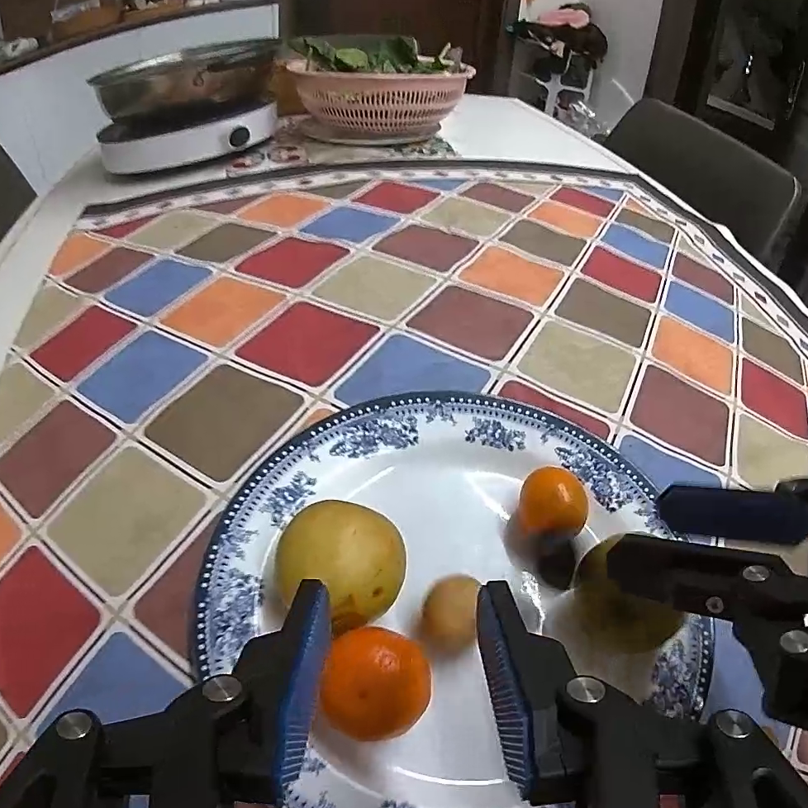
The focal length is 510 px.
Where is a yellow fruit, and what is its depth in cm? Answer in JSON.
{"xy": [342, 544], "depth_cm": 16.8}
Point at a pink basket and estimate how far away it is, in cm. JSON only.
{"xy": [369, 104], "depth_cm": 47.8}
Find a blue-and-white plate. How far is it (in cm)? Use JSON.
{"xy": [425, 801], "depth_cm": 14.9}
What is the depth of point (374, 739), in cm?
15.1
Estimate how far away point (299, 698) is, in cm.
8.2
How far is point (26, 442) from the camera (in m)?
0.243
